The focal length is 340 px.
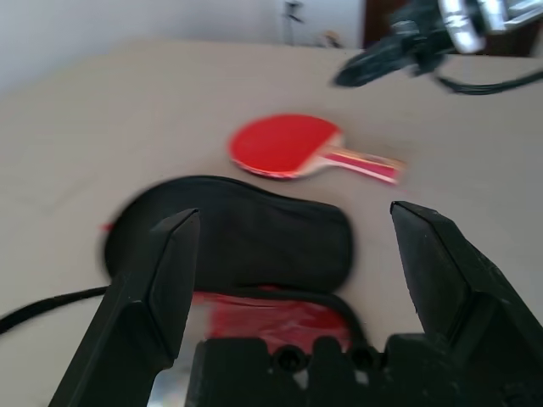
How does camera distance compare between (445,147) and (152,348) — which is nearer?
(152,348)

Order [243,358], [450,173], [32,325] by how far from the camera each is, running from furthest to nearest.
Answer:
[450,173] > [32,325] > [243,358]

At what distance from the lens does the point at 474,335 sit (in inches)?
3.09

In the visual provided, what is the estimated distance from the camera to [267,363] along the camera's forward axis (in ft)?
0.20

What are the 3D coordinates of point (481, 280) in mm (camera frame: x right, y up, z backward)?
(49, -18, -78)

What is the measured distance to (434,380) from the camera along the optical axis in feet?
0.18

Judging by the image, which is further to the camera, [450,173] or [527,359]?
[450,173]

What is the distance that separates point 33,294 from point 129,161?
0.24 metres

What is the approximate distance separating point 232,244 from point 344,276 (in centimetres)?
12.2

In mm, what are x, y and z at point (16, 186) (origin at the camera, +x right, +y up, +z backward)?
(-381, 27, -497)

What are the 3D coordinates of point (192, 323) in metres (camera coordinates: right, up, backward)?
(-0.068, -0.102, -0.288)

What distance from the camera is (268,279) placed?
326 millimetres

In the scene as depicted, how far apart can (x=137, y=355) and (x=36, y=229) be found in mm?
429

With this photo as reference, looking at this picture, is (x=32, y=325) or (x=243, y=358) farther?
(x=32, y=325)

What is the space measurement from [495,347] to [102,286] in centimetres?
35.1

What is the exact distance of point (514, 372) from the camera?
68 millimetres

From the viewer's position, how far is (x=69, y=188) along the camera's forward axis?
18.92 inches

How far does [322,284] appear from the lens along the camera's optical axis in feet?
1.04

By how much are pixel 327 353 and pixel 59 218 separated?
1.531 feet

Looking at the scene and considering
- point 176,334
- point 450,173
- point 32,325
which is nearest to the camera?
point 176,334

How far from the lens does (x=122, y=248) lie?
0.37 meters

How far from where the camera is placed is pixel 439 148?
0.47m

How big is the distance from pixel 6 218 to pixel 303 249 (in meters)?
0.40
